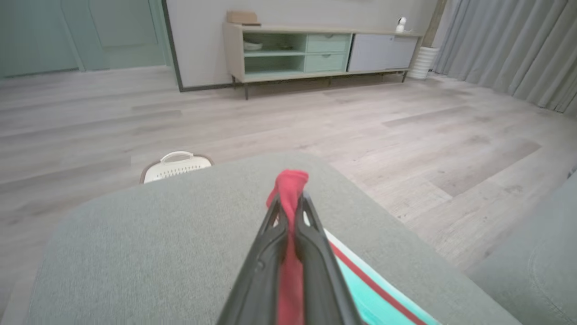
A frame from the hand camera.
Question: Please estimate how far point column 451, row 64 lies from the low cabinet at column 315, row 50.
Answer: about 240.2cm

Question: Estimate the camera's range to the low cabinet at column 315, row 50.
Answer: about 183.4cm

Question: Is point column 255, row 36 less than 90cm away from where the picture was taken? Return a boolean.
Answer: false

